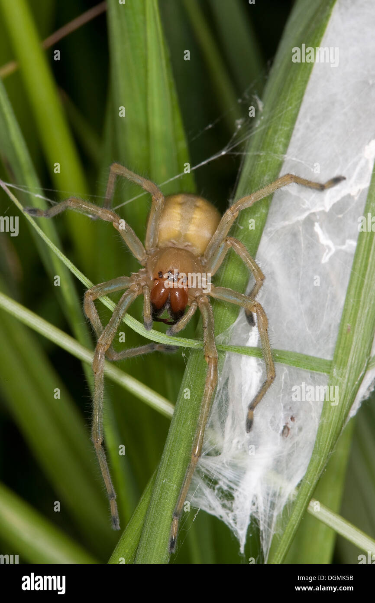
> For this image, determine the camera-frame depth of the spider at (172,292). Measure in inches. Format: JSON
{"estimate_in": 2.7}
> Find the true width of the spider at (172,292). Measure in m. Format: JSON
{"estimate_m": 0.024}
